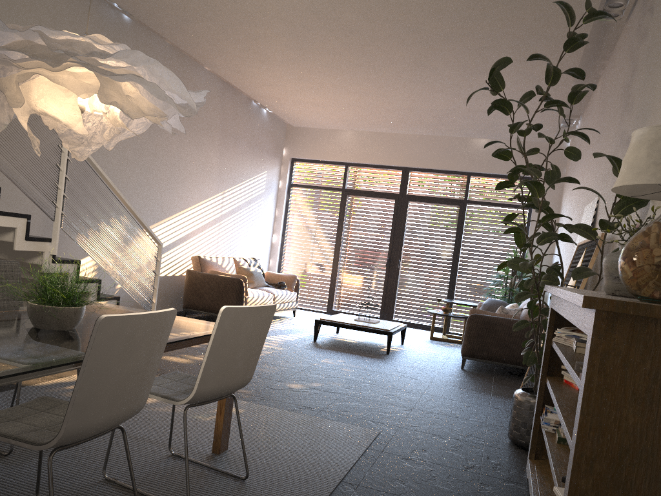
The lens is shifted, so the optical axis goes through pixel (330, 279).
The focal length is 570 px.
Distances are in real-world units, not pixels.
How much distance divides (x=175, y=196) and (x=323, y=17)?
3.39 meters

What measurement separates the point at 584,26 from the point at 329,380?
3.87 meters

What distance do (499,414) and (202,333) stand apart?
10.1ft

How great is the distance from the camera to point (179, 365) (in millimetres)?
5218

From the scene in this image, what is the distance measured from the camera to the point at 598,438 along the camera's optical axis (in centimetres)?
181

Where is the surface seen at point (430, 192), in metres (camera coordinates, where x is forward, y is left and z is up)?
(10.45, -1.82, 1.58)

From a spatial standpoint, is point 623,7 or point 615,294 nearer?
point 615,294

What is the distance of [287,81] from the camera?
7.76 meters

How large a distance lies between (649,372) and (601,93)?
529cm

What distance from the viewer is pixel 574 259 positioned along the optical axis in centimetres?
551

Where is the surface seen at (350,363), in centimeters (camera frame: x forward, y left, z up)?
(632, -22, -93)

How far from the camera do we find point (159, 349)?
7.05 ft

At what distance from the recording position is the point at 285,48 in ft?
21.3

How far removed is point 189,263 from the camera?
8.39 meters

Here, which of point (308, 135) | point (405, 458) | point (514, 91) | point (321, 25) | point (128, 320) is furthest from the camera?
point (308, 135)

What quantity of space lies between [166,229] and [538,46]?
5.02 meters

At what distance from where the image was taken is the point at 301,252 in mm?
11200

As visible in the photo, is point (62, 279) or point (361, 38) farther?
point (361, 38)

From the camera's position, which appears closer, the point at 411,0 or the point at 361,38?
the point at 411,0

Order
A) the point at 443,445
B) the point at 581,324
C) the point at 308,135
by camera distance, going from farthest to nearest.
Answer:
the point at 308,135, the point at 443,445, the point at 581,324

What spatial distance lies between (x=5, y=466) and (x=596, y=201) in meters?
4.96

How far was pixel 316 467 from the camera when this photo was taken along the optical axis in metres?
3.17

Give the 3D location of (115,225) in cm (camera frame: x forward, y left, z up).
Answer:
(528, 199, 50)
